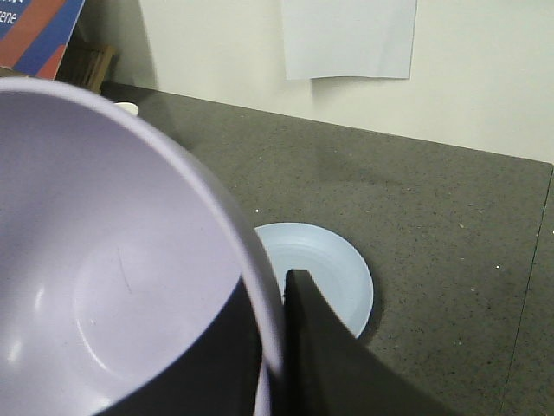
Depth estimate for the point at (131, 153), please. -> That's 13.3cm.
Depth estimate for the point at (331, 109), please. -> That's 83.7cm.
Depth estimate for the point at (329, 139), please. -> That's 81.3cm.
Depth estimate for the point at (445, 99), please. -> That's 70.7cm.
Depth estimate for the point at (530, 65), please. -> That's 61.5cm.
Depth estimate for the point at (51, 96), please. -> That's 11.2cm.
